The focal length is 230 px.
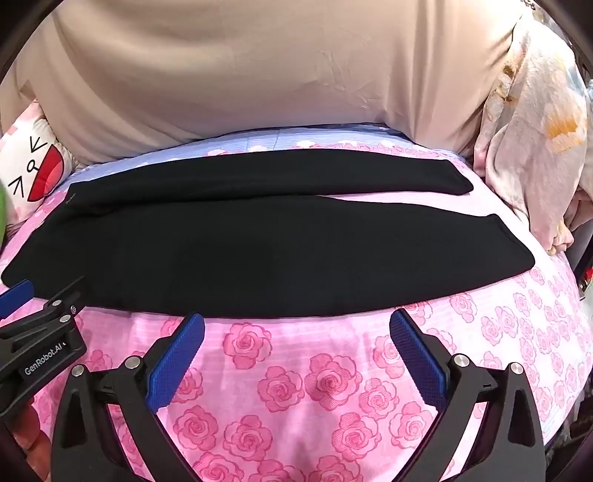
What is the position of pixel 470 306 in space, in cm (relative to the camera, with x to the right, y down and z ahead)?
(16.7, 5.4, 17.1)

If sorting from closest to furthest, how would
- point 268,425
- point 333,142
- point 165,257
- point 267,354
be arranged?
point 268,425 < point 267,354 < point 165,257 < point 333,142

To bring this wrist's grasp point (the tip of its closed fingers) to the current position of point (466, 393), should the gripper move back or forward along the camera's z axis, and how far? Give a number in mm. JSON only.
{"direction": "back", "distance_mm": 85}

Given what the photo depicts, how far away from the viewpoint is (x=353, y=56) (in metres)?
0.32

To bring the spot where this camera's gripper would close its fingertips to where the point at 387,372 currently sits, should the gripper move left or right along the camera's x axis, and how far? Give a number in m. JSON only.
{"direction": "right", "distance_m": 0.061}

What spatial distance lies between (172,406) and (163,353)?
8.1cm

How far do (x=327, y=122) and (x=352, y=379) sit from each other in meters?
0.52

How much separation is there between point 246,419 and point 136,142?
628 mm

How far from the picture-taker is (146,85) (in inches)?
11.47

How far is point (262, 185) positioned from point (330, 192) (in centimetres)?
9.0

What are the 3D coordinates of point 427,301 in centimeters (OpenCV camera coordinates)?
(11.5, 4.6, 17.8)

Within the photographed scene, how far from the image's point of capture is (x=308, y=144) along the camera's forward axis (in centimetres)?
44.7

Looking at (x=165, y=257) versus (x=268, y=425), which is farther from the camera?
(x=165, y=257)

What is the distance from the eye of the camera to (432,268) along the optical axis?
0.20 metres

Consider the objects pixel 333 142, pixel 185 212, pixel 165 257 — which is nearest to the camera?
pixel 165 257

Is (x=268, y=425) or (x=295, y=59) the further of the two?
(x=295, y=59)

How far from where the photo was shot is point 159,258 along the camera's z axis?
200mm

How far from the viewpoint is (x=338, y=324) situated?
164 mm

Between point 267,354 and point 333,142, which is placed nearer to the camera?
point 267,354

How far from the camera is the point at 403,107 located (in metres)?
0.42

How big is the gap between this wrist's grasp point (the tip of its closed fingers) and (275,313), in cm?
4.3

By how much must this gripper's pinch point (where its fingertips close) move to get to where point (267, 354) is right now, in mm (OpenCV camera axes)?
(-22, 36, 17)

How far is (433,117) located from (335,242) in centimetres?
46.8

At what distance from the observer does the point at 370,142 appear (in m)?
0.46

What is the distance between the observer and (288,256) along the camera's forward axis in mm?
206

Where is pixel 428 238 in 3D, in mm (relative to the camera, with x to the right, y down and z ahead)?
(146, -13, 227)

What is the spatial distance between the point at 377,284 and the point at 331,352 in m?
0.07
